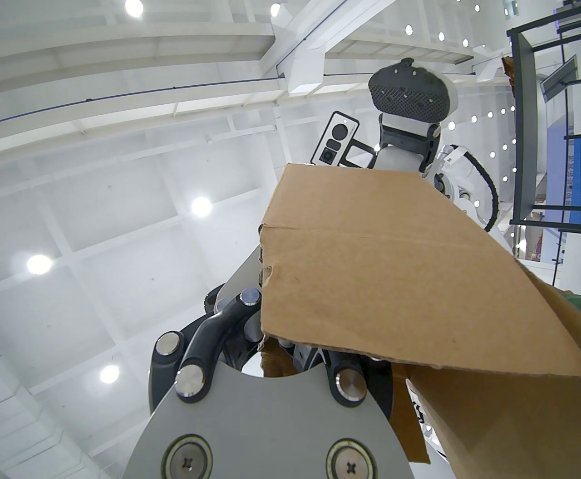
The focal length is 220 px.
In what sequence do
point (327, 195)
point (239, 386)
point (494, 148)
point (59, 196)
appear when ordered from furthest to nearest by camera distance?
1. point (494, 148)
2. point (59, 196)
3. point (327, 195)
4. point (239, 386)

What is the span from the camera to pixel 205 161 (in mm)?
3615

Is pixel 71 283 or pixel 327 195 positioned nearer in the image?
pixel 327 195

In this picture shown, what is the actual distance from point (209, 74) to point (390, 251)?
4250mm

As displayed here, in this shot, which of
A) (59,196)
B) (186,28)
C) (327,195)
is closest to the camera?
(327,195)

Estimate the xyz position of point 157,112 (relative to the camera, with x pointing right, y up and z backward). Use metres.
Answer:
(-1.659, 1.756, -3.060)

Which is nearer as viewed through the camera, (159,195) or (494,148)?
(159,195)

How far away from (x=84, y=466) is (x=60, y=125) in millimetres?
5566

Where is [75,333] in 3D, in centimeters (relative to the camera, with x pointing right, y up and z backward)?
(-334.2, -163.4, -363.1)

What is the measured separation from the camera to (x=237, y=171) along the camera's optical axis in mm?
3799

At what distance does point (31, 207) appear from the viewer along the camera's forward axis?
3069mm

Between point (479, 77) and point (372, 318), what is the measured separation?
24.018 feet

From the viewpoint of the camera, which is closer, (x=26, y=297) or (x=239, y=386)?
(x=239, y=386)

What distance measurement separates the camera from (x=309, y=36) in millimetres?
3023

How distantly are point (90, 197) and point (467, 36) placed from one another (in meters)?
7.953

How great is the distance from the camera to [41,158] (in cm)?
291.4

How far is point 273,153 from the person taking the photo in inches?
153.11

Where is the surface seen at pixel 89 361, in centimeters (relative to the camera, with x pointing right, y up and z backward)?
(-321.8, -218.7, -375.9)

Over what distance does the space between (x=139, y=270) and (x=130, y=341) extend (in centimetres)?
134.7

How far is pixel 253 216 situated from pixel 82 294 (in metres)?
3.049

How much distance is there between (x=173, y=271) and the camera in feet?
12.637

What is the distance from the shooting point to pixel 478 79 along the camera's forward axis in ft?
14.442

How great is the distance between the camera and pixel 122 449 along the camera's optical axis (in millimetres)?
4021
